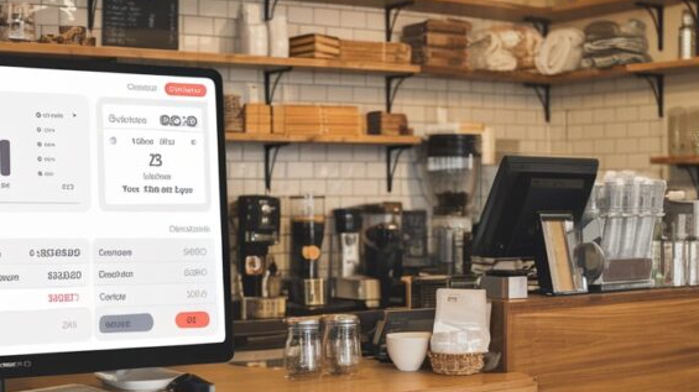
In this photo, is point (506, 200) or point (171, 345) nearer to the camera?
point (171, 345)

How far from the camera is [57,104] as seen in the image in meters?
2.05

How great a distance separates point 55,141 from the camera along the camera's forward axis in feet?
6.70

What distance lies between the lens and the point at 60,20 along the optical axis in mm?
5289

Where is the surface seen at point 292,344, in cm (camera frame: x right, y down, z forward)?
(-13, 34, 252)

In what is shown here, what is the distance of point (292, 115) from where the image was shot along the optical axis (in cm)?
560

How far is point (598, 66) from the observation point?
652 cm

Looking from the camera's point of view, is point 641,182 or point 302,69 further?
point 302,69

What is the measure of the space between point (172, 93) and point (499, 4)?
459 cm

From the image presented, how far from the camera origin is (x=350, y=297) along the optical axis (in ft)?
18.5

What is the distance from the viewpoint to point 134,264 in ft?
6.88

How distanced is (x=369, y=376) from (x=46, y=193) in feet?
3.03

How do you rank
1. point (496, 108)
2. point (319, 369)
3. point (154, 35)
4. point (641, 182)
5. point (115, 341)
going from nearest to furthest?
point (115, 341) < point (319, 369) < point (641, 182) < point (154, 35) < point (496, 108)

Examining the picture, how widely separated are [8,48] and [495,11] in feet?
10.2

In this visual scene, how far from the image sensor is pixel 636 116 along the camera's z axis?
670 cm

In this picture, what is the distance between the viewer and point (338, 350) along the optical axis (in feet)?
8.36

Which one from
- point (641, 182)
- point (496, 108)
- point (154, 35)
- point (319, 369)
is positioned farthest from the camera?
point (496, 108)

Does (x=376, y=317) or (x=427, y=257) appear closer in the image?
(x=376, y=317)

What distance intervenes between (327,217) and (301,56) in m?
0.91

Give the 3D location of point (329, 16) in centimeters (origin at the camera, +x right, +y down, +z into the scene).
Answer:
(-11, -100, 614)

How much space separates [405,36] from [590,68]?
3.78 ft

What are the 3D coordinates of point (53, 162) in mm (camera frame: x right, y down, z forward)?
(-556, -63, 2040)

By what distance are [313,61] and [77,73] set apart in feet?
11.8
